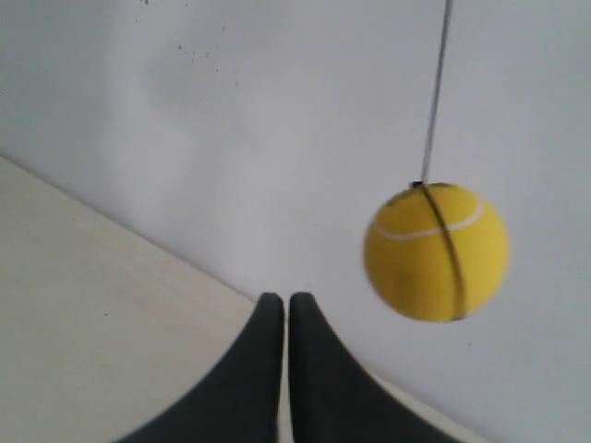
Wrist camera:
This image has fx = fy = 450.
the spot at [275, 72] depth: 19.2 in
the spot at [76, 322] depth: 18.1 in
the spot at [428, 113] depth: 16.7 in
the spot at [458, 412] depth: 18.9 in
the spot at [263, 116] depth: 19.9 in
